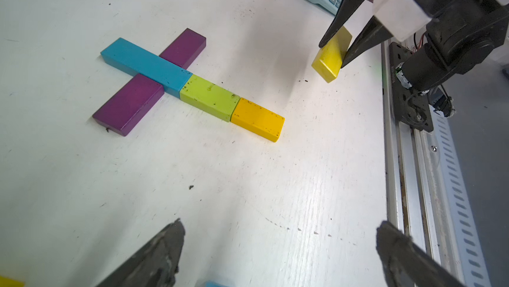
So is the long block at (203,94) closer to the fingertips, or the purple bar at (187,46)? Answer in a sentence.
The fingertips lie closer to one of the long block at (203,94) and the purple bar at (187,46): the long block.
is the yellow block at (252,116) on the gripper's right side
nope
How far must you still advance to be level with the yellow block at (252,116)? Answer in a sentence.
Depth-wise, along the approach, the yellow block at (252,116) lies in front of the fingers by 14.5 centimeters.
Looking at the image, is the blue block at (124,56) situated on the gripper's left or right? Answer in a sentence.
To bring the tool in line with the blue block at (124,56), nudge it left.
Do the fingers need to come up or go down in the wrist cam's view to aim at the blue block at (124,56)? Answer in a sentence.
In the wrist camera frame, the gripper points at the blue block at (124,56) by going up.
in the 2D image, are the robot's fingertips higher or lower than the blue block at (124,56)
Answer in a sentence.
In the 2D image, the robot's fingertips appear lower than the blue block at (124,56).
